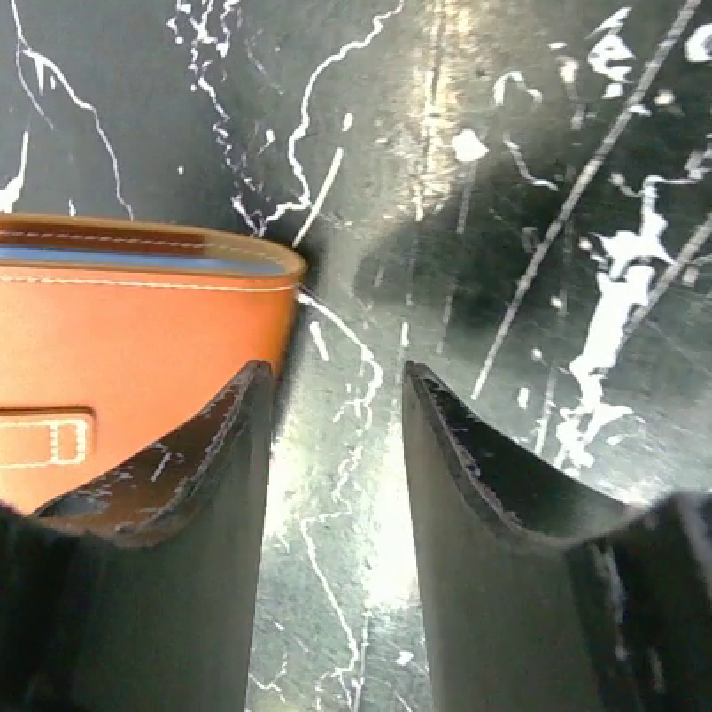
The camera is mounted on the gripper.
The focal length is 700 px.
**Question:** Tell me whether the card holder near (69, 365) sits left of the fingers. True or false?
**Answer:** true

